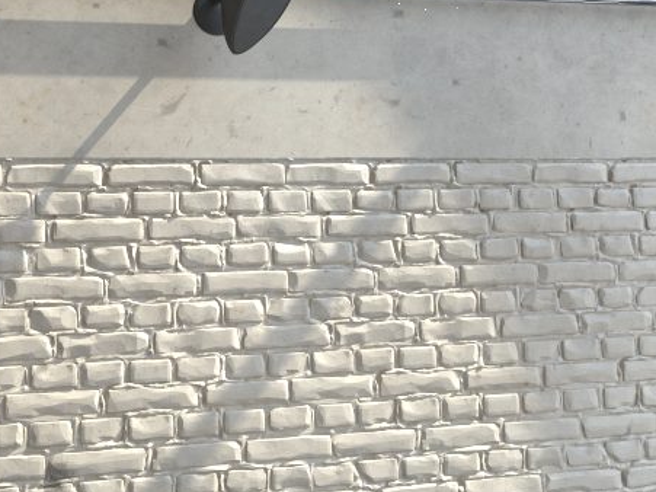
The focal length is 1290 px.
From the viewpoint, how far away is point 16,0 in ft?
11.5

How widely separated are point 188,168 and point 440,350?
94 centimetres

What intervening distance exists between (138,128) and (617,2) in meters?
1.61

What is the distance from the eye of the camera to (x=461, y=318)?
3.98m

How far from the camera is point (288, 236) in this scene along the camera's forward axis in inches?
149

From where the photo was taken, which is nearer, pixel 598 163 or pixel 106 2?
pixel 106 2

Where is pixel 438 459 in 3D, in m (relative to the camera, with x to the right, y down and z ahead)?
(0.32, 0.61, 3.94)

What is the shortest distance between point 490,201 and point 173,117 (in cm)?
103

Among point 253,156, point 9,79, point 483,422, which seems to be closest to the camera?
point 9,79

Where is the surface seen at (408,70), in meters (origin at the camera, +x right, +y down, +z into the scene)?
(0.25, -0.53, 3.92)

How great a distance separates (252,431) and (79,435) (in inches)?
19.2

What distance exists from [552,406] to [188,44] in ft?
5.12

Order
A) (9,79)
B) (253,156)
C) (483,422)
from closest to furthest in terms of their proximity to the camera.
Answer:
(9,79), (253,156), (483,422)

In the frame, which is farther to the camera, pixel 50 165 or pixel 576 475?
pixel 576 475

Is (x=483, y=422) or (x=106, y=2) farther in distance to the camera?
(x=483, y=422)

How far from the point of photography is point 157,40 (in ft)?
12.0

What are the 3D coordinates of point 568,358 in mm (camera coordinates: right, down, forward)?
(733, 336, 4097)

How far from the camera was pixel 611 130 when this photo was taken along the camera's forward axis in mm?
4163

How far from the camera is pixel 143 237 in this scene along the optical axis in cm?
364

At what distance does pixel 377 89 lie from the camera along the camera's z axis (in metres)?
3.88

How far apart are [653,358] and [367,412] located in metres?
0.98

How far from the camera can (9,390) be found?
351 centimetres

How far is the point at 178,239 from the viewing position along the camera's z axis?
367 cm
